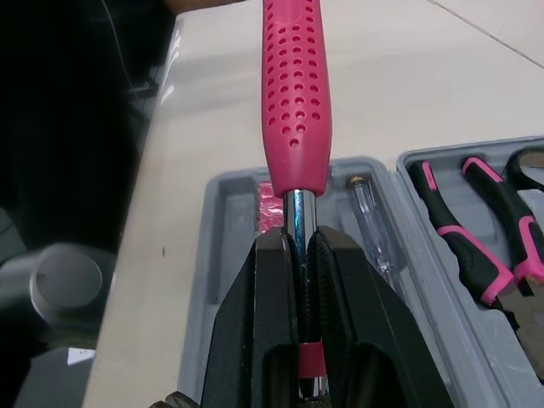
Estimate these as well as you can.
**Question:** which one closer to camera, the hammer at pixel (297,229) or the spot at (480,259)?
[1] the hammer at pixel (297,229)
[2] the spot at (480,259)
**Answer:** 1

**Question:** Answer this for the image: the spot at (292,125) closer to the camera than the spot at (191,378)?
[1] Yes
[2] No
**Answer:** 1

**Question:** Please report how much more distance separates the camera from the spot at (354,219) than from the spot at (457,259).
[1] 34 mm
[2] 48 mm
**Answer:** 1

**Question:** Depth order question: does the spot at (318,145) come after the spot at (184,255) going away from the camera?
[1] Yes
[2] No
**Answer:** 2

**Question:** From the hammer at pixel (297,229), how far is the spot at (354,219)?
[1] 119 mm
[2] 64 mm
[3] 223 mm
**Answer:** 1

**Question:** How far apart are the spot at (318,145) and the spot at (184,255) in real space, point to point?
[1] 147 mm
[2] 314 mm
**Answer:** 1

